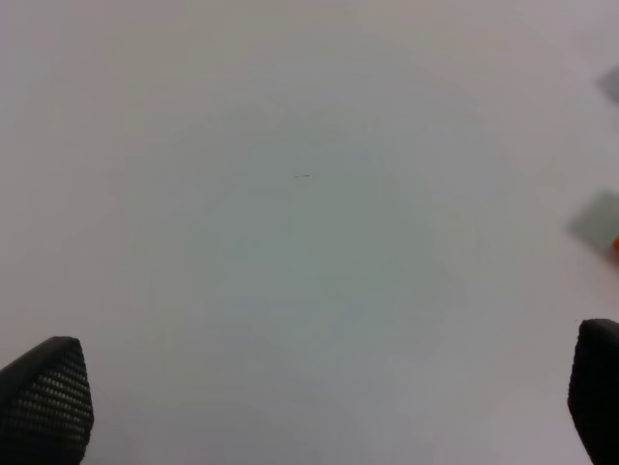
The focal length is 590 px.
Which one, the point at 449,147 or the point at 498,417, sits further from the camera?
the point at 449,147

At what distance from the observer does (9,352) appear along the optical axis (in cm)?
37.3

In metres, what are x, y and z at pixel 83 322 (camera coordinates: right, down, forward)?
(-0.148, 0.057, 0.385)

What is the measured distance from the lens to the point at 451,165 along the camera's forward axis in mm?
464

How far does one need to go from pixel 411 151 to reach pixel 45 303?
288 millimetres

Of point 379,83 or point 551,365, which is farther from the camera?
point 379,83

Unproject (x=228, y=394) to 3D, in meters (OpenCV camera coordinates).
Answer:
(-0.051, 0.099, 0.363)

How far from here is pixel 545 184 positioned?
0.456 metres

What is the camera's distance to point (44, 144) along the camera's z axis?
0.460 meters

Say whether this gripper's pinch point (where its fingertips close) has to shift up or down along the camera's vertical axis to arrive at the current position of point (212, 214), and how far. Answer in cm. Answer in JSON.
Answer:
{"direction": "up", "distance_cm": 4.2}

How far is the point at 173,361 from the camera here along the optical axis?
373mm

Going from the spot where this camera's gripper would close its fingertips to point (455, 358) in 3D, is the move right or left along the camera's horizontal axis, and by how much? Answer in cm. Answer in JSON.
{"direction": "right", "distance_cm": 8.8}

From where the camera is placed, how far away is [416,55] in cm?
52.7

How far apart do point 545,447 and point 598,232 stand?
167 mm

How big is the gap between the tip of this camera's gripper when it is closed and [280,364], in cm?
26.1

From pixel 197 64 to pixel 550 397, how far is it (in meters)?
0.377

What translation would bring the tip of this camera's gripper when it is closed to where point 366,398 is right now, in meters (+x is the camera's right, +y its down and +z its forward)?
(0.029, 0.074, 0.245)

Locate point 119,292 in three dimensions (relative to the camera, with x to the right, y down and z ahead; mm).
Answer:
(-129, 39, 397)

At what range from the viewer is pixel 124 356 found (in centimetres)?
37.4

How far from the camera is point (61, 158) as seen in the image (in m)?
0.454

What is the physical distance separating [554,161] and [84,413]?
43.2 centimetres

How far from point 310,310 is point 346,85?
211 millimetres

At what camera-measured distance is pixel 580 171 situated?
0.464m

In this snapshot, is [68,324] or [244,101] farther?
[244,101]

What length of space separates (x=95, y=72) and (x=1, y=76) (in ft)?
0.251
